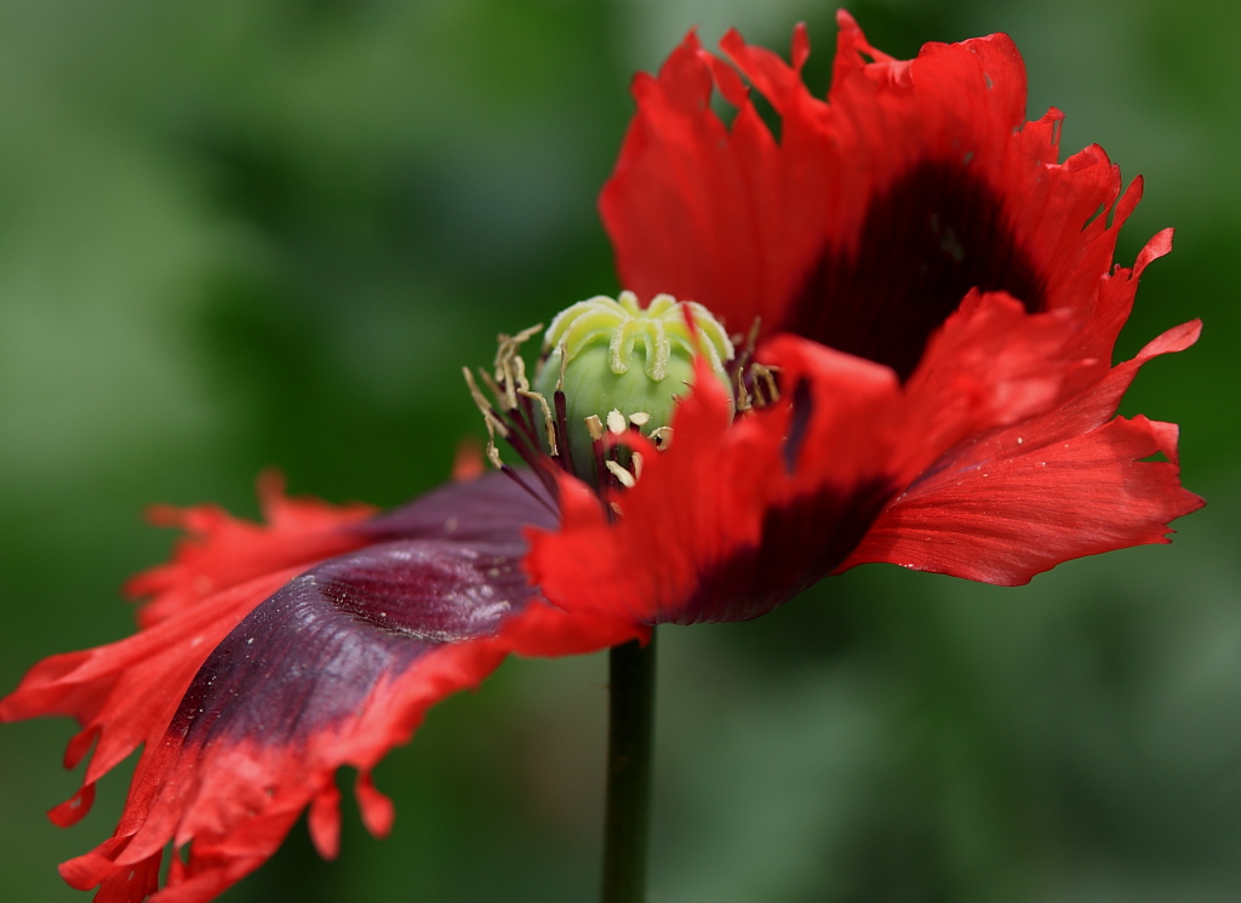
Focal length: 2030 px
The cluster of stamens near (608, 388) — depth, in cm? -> 16.6 centimetres
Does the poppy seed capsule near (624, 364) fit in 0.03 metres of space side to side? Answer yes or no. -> Yes
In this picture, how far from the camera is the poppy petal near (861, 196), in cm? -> 17.2 centimetres
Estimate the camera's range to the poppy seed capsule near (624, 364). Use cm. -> 16.5 centimetres
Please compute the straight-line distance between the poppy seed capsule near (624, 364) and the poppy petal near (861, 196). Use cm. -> 2.6 centimetres
